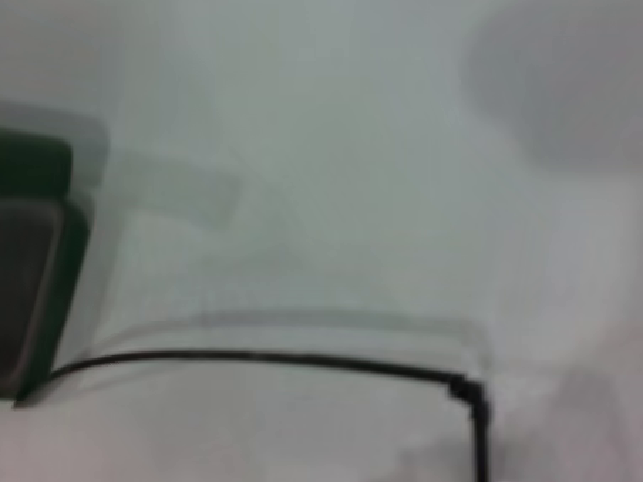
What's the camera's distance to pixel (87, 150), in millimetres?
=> 297
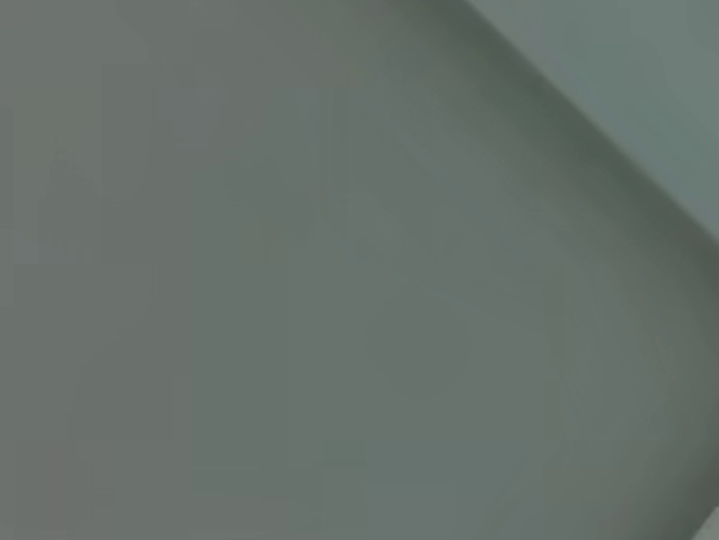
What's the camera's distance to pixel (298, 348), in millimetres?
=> 751
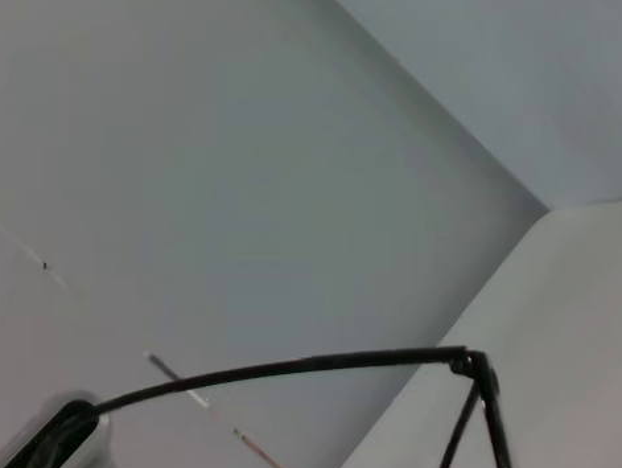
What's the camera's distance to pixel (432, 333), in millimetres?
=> 807
